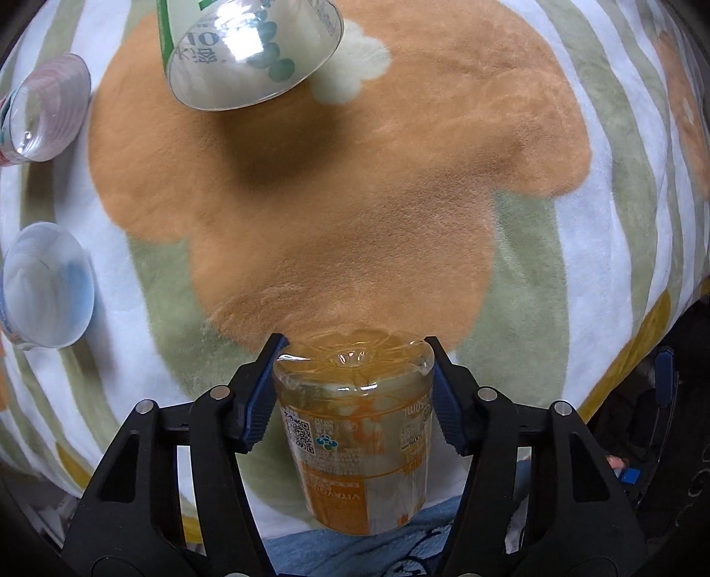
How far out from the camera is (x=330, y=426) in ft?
0.24

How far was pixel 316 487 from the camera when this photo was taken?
0.264 ft

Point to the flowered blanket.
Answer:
(355, 200)

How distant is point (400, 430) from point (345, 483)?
29 mm

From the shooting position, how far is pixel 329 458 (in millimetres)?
76

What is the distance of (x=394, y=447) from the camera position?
3.00 inches

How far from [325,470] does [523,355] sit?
12.8 centimetres

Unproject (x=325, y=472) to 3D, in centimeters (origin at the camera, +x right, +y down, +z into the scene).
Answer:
(-0.9, 6.8, 7.7)

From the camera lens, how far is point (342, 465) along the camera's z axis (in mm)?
75

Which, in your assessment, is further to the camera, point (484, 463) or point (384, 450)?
point (384, 450)

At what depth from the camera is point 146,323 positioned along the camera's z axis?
136mm

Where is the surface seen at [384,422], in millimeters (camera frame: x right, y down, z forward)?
(10, 45, 75)

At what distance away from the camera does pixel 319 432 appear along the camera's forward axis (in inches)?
2.97

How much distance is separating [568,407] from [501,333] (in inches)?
2.86

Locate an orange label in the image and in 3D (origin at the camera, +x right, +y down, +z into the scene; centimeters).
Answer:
[355, 426], at (0.1, 4.6, 7.3)

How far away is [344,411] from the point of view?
73 millimetres
